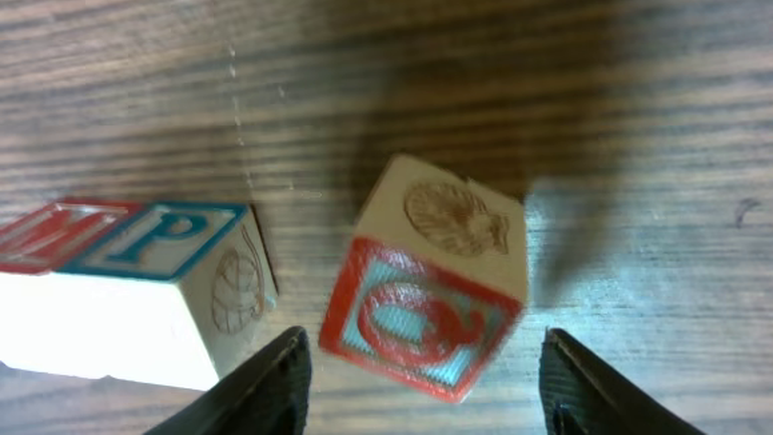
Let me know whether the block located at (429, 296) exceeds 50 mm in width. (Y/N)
N
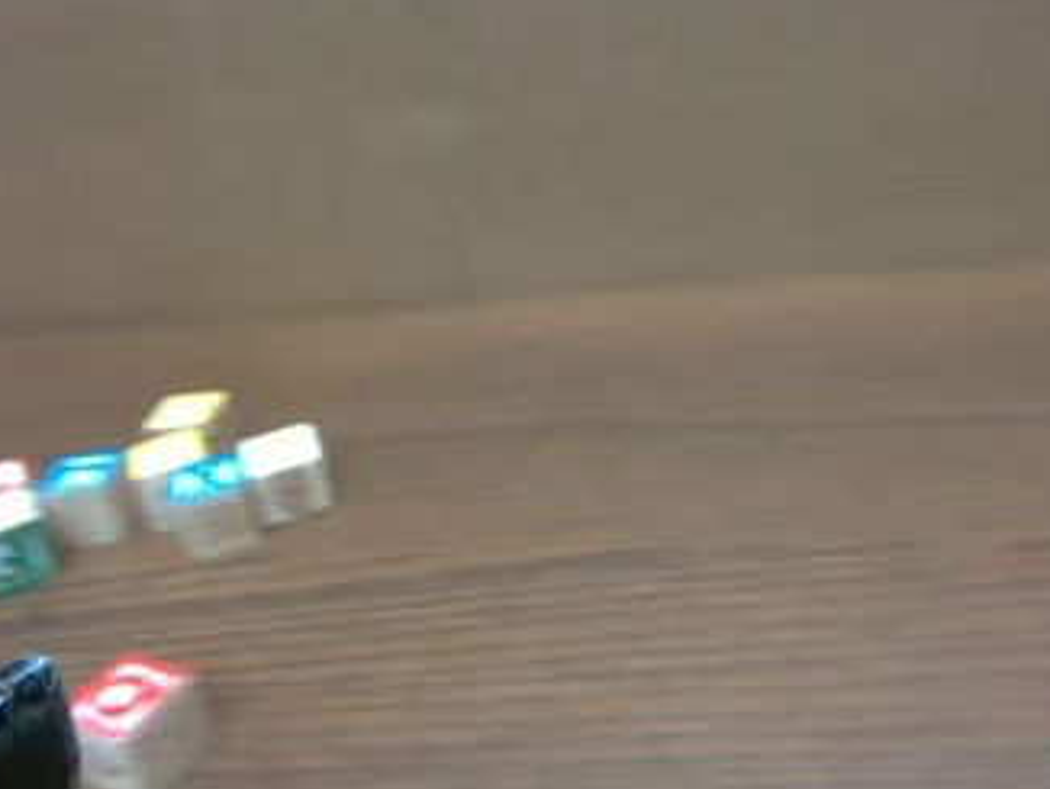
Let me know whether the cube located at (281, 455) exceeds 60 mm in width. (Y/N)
N
